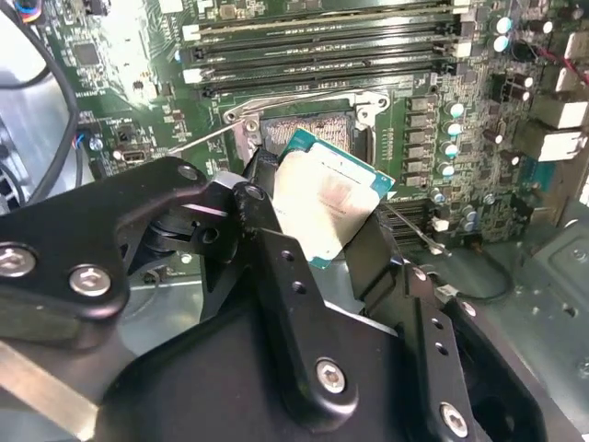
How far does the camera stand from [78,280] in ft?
0.20

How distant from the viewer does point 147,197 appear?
90 mm

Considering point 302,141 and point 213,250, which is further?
point 302,141

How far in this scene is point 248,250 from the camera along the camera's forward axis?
94mm

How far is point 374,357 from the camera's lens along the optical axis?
8.3 cm

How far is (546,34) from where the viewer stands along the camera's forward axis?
205mm

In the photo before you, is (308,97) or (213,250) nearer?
(213,250)

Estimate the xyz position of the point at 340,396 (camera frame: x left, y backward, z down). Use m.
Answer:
(-0.008, -0.061, 0.030)

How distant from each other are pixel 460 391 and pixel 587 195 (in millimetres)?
210

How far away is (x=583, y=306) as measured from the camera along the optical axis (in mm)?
197

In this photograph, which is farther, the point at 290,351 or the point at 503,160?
the point at 503,160

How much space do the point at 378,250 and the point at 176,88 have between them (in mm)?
157

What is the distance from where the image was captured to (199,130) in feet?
0.75

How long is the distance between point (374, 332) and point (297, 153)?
0.07m

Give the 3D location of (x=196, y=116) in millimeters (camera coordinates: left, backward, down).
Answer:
(60, -225, -63)

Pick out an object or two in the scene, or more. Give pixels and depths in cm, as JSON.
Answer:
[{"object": "cpu", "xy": [324, 203], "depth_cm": 14.8}]

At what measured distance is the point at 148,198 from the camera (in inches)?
3.54

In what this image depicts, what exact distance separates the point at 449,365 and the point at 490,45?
202 millimetres
